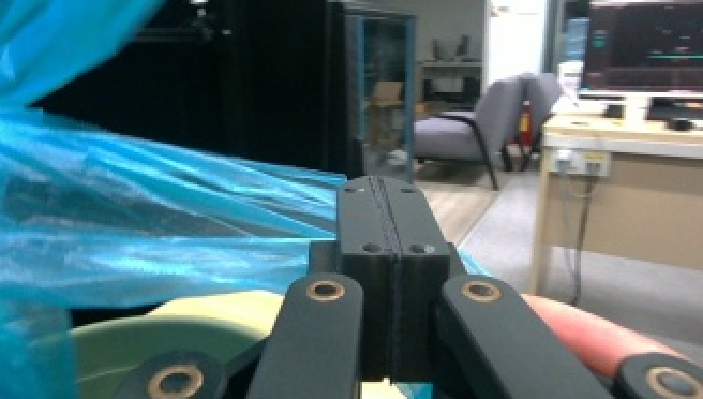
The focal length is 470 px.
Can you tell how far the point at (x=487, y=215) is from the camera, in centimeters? It's 281.1 cm away.
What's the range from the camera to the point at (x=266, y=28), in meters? That's 1.424 m.
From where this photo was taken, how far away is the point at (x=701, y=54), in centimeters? Estimated at 162.1 cm.
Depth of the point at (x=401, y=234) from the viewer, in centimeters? The point at (x=401, y=234) sits about 8.8 cm away.
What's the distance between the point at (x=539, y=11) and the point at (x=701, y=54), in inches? Looks like 110.0 in.
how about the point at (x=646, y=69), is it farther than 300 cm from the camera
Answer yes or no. no
